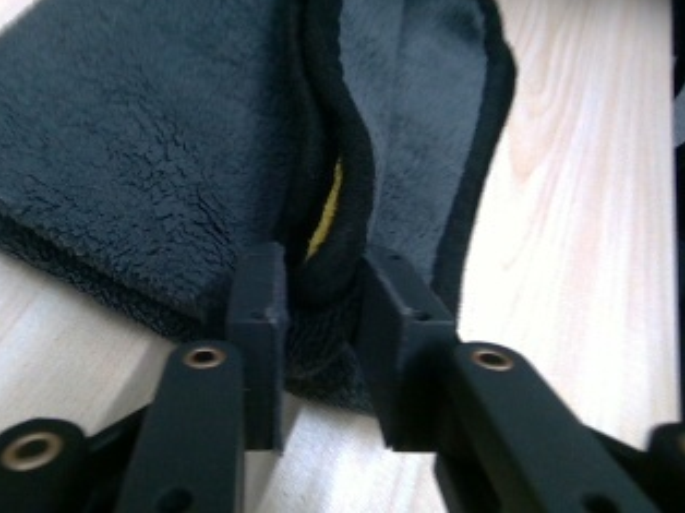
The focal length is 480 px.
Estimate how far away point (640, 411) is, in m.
0.149
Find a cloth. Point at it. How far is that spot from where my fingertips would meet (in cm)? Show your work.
Where the fingertips would meet: pixel (317, 282), depth ≈ 11.4 cm
Cloth: pixel (127, 147), depth ≈ 12.6 cm
Ahead = object depth - fingertip depth = 12.6 - 11.4 = 1.2 cm
Right of the fingertips ≈ -4.9 cm
Down from the fingertips ≈ -3.5 cm
Distance = sqrt(ahead^2 + right^2 + down^2) = sqrt(1.2^2 + (-4.9)^2 + (-3.5)^2) = 6.1 cm
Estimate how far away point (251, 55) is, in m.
0.155
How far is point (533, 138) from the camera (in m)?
0.194
